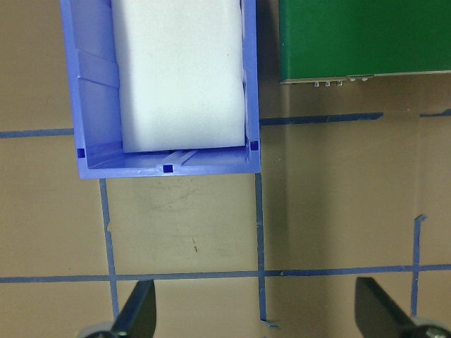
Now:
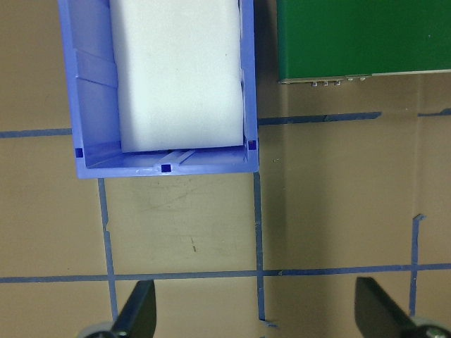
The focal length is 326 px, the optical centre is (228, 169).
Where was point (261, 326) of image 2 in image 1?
[263, 326]
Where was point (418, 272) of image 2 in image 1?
[420, 272]
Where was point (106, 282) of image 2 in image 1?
[107, 282]
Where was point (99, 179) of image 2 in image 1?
[101, 180]
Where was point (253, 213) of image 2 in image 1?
[254, 213]
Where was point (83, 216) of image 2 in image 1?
[84, 216]
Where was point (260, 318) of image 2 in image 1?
[261, 319]
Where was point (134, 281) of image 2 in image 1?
[135, 281]
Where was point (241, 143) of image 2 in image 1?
[243, 143]
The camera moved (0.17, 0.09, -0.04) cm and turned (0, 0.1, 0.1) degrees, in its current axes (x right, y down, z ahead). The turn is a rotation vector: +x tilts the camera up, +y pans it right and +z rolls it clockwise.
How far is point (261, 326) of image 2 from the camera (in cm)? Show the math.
Same point in image 1: (263, 326)
Lens distortion: small
Corrected for the turn = (263, 326) rotated by (0, -0.1, -0.1) degrees = (263, 326)
Shift in x = 263 − 261 = 2 px, too small to triangulate
Depth by eye ≈ 52.3 cm
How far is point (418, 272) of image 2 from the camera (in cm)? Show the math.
Same point in image 1: (420, 272)
Lens distortion: small
Corrected for the turn = (420, 272) rotated by (0, -0.1, -0.1) degrees = (419, 272)
Shift in x = 419 − 418 = 1 px, too small to triangulate
Depth by eye ≈ 49.6 cm
